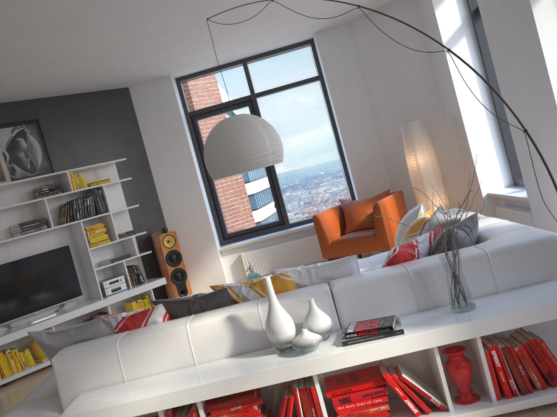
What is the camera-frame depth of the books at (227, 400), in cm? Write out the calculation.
Edges: (204, 407), (256, 395)
Physical span across the view ≈ 27.3 cm
Apparent span = √((256 - 204)² + (407 - 395)²) = 53 px
Focal length ≈ 620 px
Distance from the camera = focal length × physical span / apparent span = 620 × 27.3 / 53 = 319.4 cm
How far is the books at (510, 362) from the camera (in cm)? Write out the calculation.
Edges: (497, 333), (527, 393)
Physical span across the view ≈ 33.2 cm
Apparent span = √((527 - 497)² + (393 - 333)²) = 67 px
Distance from the camera = focal length × physical span / apparent span = 620 × 33.2 / 67 = 307.2 cm
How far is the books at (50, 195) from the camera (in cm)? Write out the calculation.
Edges: (33, 197), (63, 192)
Physical span across the view ≈ 34.8 cm
Apparent span = √((63 - 33)² + (197 - 192)²) = 30 px
Distance from the camera = focal length × physical span / apparent span = 620 × 34.8 / 30 = 719.2 cm
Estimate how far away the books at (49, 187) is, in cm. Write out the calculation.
Edges: (32, 190), (61, 184)
Physical span across the view ≈ 34.5 cm
Apparent span = √((61 - 32)² + (190 - 184)²) = 30 px
Distance from the camera = focal length × physical span / apparent span = 620 × 34.5 / 30 = 713.0 cm
